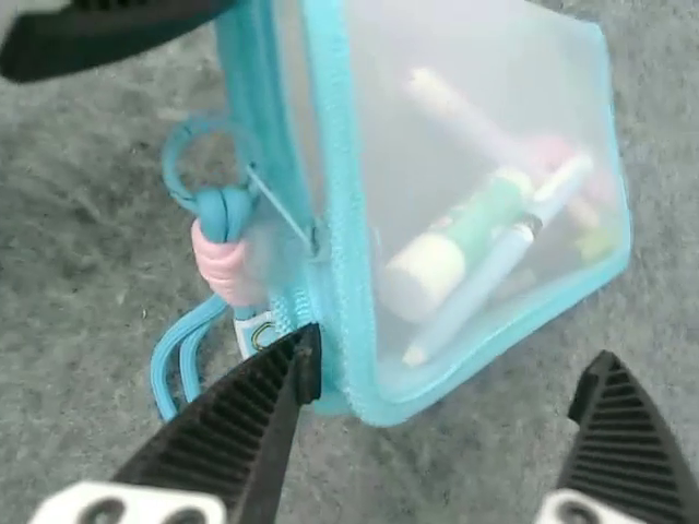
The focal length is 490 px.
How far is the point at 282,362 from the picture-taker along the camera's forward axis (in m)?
0.116

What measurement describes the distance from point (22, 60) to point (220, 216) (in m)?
0.055

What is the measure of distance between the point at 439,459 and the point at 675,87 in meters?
0.255

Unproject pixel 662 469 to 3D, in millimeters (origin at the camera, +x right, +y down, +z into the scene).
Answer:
(51, 35, 83)

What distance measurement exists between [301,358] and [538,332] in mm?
162

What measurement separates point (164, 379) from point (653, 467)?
0.165 metres

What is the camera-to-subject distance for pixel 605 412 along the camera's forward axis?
9.9 cm

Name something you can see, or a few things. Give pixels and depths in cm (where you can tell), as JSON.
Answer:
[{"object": "teal loop cord", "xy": [180, 338]}, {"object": "pink charm", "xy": [224, 262], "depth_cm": 14.0}]

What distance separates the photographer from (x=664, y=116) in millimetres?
287

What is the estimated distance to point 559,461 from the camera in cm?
24.1

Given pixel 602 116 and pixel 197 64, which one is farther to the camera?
pixel 602 116

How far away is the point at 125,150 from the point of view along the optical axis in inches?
7.72

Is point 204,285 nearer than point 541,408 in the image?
Yes

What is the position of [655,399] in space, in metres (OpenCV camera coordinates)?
(0.156, 0.072, 0.261)

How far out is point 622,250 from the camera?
0.854 ft

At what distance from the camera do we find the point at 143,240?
195 millimetres

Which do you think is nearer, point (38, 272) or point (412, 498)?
point (38, 272)

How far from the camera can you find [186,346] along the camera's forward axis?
0.194 m
